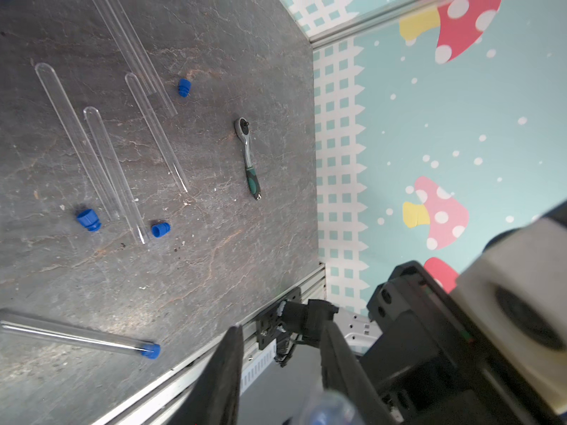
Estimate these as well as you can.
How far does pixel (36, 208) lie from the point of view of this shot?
21.1 cm
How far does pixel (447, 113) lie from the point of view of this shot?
65.9 cm
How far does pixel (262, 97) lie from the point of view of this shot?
53.0 cm
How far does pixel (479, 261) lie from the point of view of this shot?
9.2 cm
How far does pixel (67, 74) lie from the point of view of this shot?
23.0 cm
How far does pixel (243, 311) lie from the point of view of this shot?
46.6 cm
